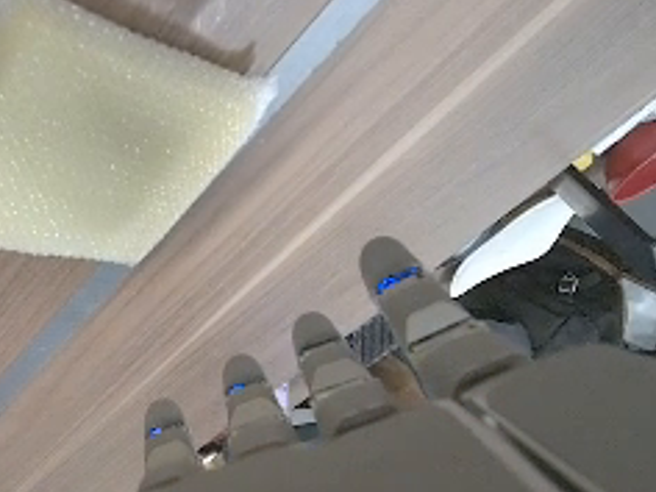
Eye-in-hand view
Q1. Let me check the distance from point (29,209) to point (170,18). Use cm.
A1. 6.3cm

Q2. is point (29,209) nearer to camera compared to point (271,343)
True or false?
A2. true

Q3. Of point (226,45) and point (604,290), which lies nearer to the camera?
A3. point (226,45)

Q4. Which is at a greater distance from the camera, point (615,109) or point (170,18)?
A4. point (615,109)

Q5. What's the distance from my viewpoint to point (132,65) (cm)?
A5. 15.4cm

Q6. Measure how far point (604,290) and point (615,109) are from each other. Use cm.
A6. 104.0cm

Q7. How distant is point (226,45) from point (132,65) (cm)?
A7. 4.2cm

